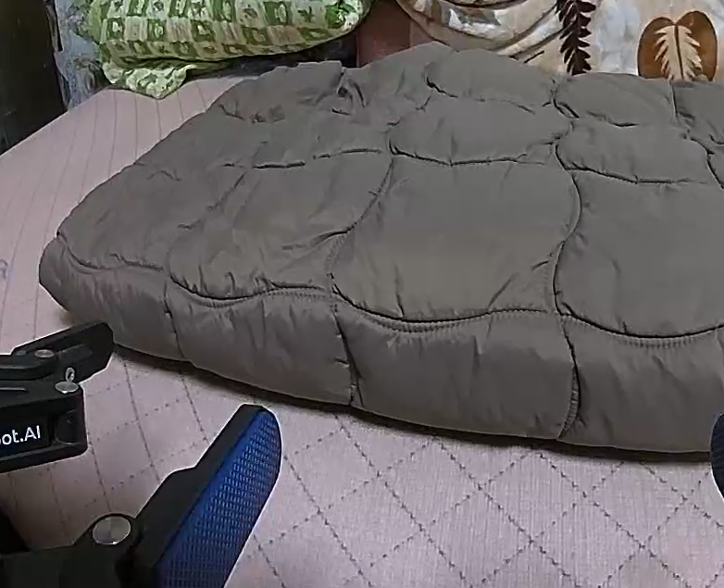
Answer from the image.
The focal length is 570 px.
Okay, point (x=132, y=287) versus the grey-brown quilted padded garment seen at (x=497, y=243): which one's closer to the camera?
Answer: grey-brown quilted padded garment seen at (x=497, y=243)
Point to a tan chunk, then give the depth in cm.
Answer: No tan chunk in view
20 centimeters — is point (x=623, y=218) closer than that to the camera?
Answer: No
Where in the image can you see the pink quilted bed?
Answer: (x=506, y=539)
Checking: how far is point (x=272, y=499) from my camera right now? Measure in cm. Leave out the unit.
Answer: 25.7
